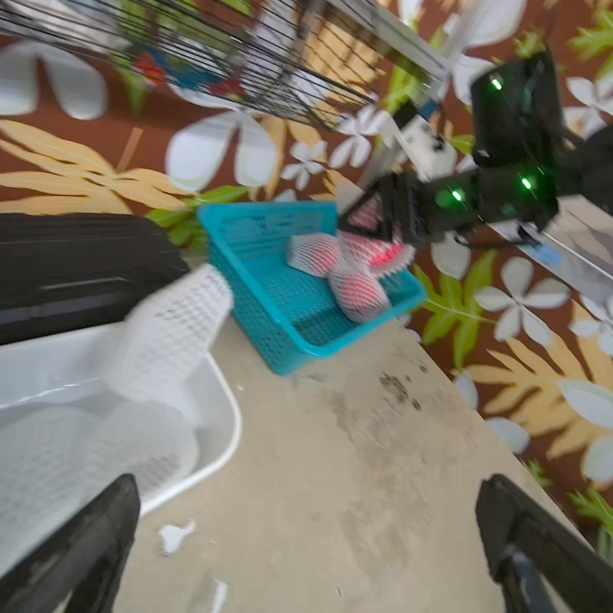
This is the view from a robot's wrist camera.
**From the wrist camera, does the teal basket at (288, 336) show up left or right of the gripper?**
Left

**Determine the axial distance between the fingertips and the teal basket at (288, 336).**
27.2 centimetres

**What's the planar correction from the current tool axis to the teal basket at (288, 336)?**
Left: 2.6 centimetres, down: 12.5 centimetres

